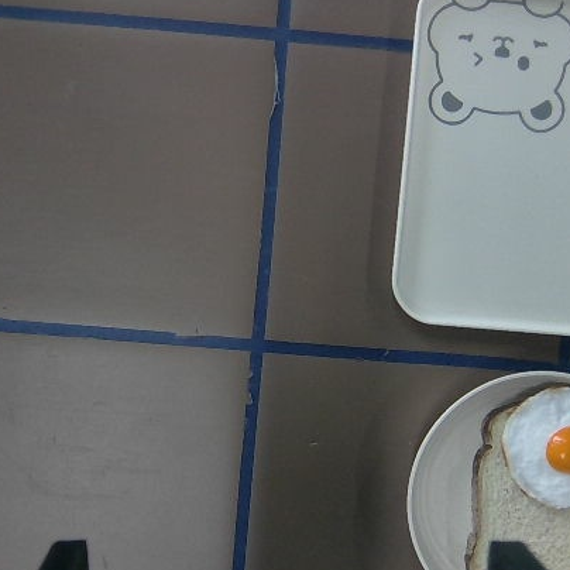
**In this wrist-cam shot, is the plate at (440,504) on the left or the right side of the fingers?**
right

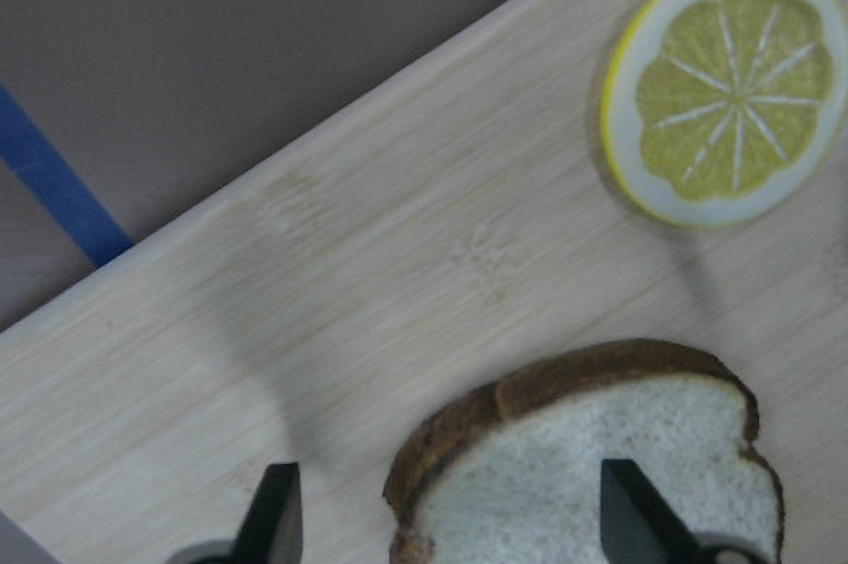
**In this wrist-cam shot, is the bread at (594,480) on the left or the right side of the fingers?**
right

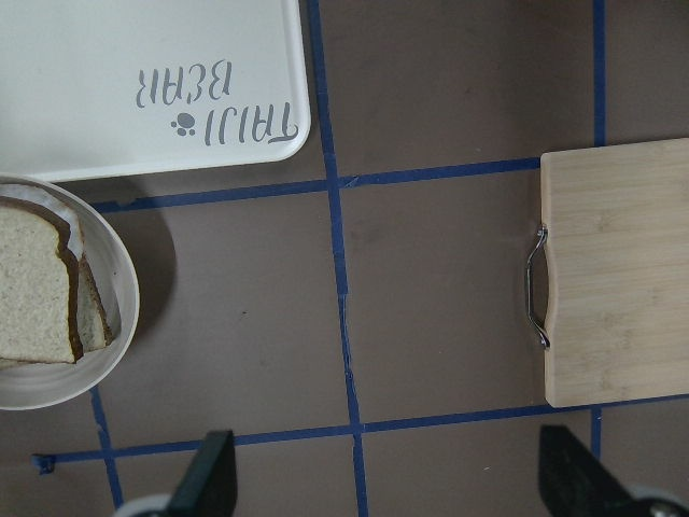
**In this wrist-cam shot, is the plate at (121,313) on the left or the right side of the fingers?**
left

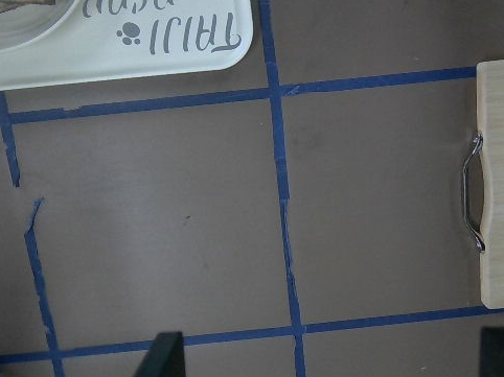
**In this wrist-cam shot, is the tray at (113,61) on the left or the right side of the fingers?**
left

